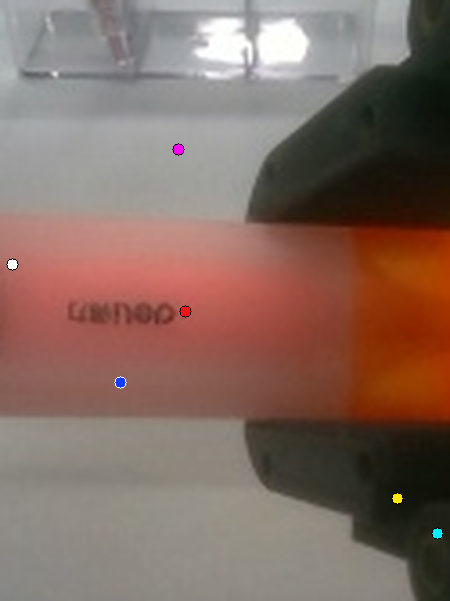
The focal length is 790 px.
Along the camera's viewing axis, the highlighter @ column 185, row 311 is 78 mm out.
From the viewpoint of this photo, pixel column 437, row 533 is 61 mm away.
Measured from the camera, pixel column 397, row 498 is 66 mm away.
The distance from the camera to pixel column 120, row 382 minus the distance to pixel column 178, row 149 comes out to -182 mm.
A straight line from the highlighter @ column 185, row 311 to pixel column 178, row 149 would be 189 mm long.
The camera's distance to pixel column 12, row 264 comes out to 79 mm.
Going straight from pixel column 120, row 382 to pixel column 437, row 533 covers 34 mm.
